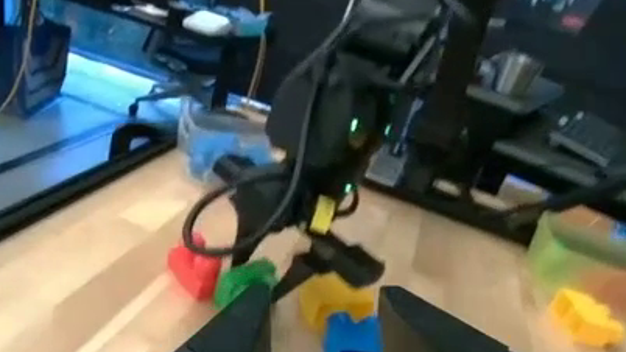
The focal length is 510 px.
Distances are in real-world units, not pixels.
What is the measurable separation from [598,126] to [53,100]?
281.1cm

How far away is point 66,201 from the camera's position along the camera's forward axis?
54.3 centimetres

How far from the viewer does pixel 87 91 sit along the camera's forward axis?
329.1 cm

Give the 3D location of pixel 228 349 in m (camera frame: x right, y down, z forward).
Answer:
(-0.012, 0.025, 0.071)

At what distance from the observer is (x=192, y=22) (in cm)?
210.1

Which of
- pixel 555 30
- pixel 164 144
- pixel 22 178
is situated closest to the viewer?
pixel 164 144

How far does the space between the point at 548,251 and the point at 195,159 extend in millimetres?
481

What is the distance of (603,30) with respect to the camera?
122.77 inches

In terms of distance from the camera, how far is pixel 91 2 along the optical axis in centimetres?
214.3

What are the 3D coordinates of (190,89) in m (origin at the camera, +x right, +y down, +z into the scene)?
(-0.795, -0.555, 3.253)

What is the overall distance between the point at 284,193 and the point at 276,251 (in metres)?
0.20

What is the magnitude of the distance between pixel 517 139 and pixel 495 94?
10.5cm

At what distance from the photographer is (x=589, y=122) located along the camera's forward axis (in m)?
1.31

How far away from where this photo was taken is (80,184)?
566 mm

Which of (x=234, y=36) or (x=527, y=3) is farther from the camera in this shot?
(x=234, y=36)

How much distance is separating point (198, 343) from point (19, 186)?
2.33 m

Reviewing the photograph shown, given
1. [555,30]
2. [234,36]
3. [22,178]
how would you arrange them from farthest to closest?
[234,36]
[22,178]
[555,30]

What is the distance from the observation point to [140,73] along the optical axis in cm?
347.9

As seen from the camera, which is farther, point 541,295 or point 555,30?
point 555,30

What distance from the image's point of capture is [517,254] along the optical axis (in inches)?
29.96

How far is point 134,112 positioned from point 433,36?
3057mm

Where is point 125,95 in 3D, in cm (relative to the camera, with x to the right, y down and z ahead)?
(-128.7, -54.8, 339.7)

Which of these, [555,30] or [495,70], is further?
[555,30]
